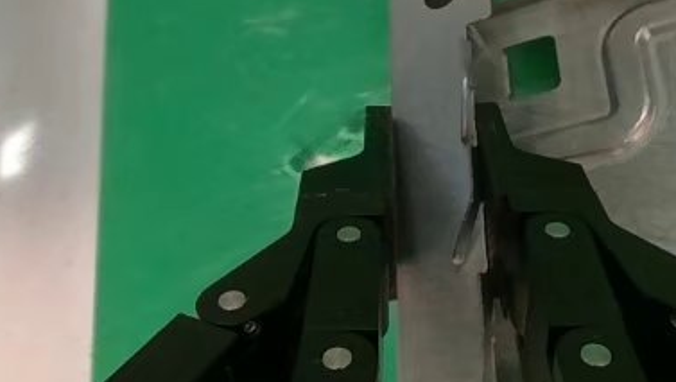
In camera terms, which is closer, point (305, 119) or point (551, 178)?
point (551, 178)

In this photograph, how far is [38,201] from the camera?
16.83 inches

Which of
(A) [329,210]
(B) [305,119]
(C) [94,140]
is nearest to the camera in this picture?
(A) [329,210]

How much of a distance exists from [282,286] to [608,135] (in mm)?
89

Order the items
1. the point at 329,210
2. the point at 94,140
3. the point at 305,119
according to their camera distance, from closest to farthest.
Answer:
the point at 329,210, the point at 305,119, the point at 94,140

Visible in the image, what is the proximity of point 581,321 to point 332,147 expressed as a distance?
4.45 inches

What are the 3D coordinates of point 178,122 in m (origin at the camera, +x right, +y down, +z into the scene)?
(-0.047, -0.021, 0.234)

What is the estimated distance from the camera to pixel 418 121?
6.26 inches

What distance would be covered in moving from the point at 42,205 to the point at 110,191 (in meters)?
0.201

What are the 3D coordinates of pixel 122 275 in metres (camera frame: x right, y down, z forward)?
(-0.063, 0.024, 0.235)

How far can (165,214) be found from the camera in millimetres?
230

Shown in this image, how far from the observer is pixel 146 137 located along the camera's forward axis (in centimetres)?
24.0

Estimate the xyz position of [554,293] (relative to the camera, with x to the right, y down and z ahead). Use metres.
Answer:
(0.029, 0.014, 0.106)

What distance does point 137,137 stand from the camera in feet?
0.793

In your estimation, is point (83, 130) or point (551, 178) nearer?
point (551, 178)

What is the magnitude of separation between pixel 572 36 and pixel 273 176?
0.284ft

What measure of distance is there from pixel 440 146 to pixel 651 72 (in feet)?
0.171

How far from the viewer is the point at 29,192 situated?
1.418 ft

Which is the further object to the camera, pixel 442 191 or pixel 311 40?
pixel 311 40

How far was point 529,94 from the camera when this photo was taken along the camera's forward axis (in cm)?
18.0

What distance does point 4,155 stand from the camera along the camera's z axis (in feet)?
1.473

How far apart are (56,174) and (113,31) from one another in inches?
7.44

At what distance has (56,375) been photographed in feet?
1.298
